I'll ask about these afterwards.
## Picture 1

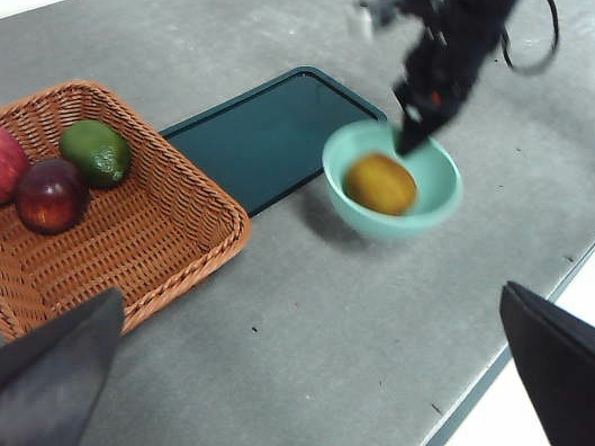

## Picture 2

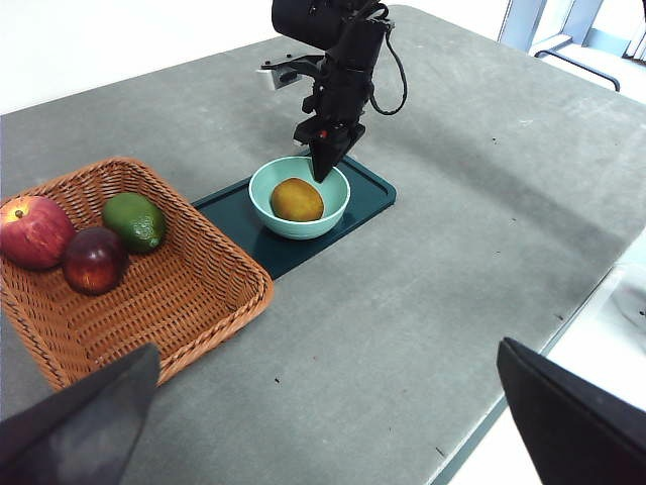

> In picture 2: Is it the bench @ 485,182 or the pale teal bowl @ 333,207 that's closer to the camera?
the pale teal bowl
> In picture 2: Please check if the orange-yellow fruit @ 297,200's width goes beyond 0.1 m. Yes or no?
no
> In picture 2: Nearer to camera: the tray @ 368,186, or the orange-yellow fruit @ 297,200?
the orange-yellow fruit
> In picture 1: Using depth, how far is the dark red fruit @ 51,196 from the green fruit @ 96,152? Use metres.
0.061 m
